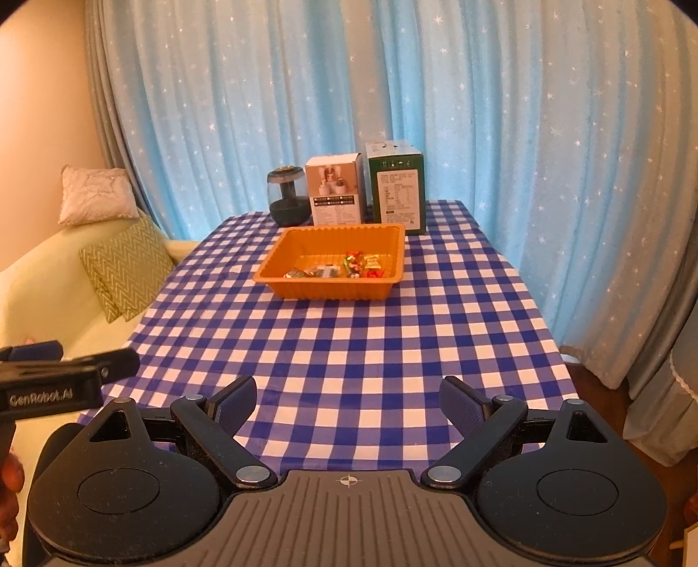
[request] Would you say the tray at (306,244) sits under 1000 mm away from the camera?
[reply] yes
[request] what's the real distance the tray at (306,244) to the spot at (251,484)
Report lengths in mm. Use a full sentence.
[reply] The distance of the tray at (306,244) from the spot at (251,484) is about 725 mm.
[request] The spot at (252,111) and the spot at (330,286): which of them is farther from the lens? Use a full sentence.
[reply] Given the spot at (252,111) and the spot at (330,286), the farther one from the lens is the spot at (252,111).
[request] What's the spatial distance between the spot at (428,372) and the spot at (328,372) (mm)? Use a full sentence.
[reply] The segment joining the spot at (428,372) and the spot at (328,372) has a length of 146 mm.
